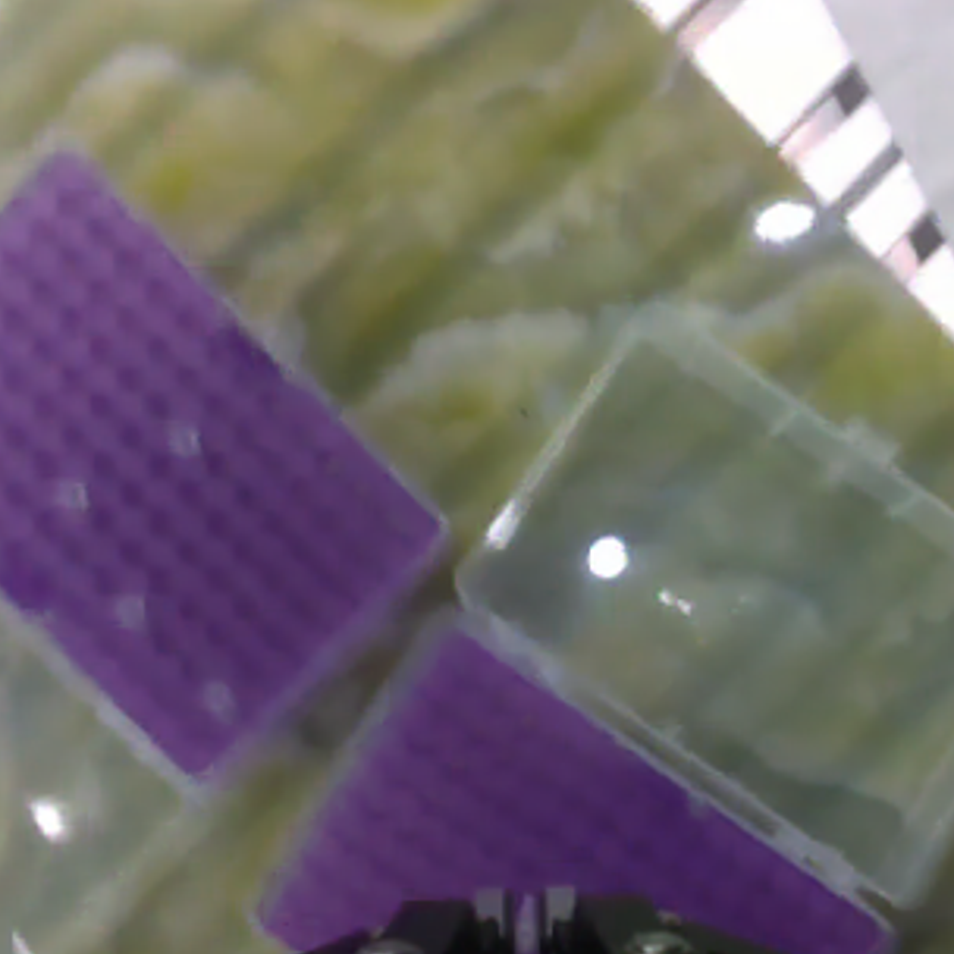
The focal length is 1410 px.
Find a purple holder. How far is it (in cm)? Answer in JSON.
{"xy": [152, 487], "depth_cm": 31.8}
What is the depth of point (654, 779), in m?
0.321
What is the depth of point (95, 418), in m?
0.318
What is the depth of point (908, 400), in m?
0.364
